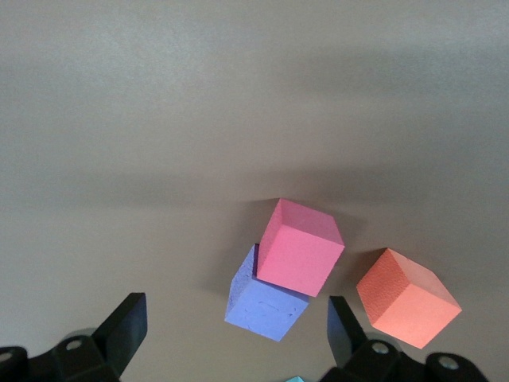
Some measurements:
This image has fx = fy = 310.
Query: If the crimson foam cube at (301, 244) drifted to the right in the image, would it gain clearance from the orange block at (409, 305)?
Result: no
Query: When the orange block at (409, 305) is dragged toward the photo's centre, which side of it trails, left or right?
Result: right
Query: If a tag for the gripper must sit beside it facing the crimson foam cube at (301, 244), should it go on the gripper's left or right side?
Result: right
